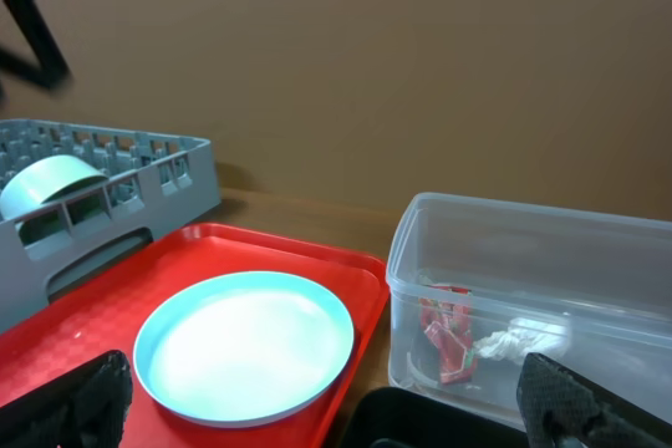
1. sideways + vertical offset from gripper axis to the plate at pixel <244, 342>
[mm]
73 millimeters left; 177 millimeters down
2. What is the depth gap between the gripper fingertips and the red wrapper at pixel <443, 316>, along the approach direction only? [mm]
153 millimeters
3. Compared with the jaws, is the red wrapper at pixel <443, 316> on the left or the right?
right
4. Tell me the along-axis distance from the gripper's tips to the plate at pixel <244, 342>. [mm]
212 millimeters
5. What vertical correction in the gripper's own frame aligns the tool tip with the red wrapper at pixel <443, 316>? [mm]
102 millimeters down
